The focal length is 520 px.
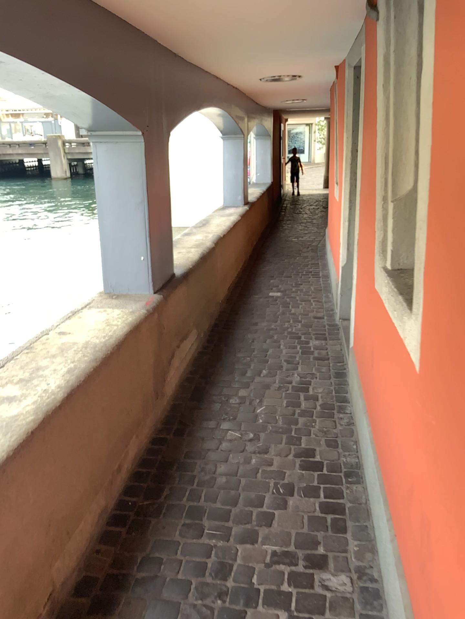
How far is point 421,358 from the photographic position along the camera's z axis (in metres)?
1.19

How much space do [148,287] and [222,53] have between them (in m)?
1.52

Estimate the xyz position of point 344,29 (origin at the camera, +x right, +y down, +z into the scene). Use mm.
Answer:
(593, -1446, 2730)

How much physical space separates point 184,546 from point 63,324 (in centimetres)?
113

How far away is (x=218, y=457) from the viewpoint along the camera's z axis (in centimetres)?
250

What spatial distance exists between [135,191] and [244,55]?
1.27 m

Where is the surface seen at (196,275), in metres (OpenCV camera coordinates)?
(-0.26, -0.20, 3.76)

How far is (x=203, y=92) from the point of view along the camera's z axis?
3959 millimetres

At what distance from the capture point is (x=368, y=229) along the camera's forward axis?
2697 millimetres

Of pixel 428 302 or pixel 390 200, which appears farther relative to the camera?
pixel 390 200

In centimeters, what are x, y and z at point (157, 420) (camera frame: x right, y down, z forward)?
(-40, 64, 282)

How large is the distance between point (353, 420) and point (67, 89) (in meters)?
2.02

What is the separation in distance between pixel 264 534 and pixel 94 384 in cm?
88

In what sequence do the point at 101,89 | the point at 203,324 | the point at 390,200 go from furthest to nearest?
the point at 203,324 > the point at 101,89 > the point at 390,200

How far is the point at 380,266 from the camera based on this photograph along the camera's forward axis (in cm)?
201

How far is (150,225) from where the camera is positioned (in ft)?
9.59

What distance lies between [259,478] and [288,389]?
875 millimetres

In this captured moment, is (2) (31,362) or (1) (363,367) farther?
(1) (363,367)

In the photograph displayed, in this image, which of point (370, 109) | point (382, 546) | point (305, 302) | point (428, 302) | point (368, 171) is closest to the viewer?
point (428, 302)

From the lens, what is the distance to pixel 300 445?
2568 millimetres

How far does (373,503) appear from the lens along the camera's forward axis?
206cm

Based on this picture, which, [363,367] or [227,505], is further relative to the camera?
[363,367]

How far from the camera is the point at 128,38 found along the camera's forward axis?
2383 mm
